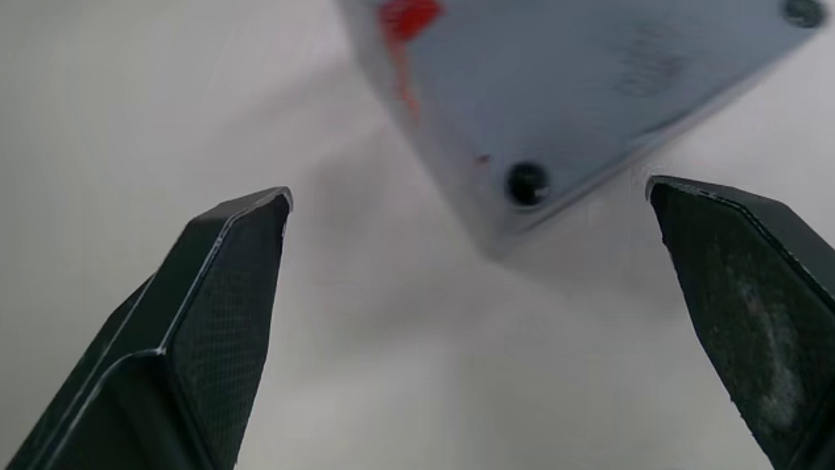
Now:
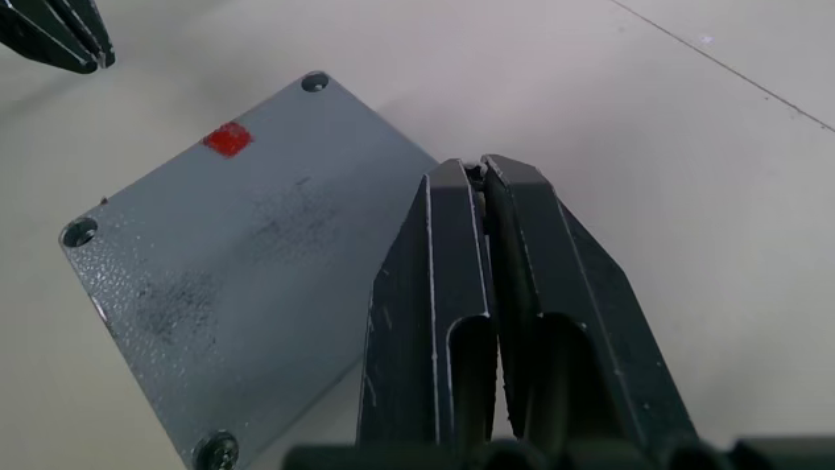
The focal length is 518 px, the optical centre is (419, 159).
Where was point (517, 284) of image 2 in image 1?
on the gripper
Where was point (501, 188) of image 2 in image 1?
on the gripper
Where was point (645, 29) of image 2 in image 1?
out of view
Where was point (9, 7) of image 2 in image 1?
out of view
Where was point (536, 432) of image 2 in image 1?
on the gripper
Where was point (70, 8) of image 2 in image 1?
out of view
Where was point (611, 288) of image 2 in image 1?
on the gripper
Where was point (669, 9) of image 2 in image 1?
out of view
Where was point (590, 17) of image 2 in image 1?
out of view
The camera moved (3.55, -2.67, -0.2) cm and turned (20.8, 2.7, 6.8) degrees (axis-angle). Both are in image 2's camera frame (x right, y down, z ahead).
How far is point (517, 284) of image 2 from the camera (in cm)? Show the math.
Match in image 1: it moves with the camera, so can't triangulate
Depth: about 6.6 cm
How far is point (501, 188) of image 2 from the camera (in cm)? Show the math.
Match in image 1: it moves with the camera, so can't triangulate
Depth: about 8.3 cm
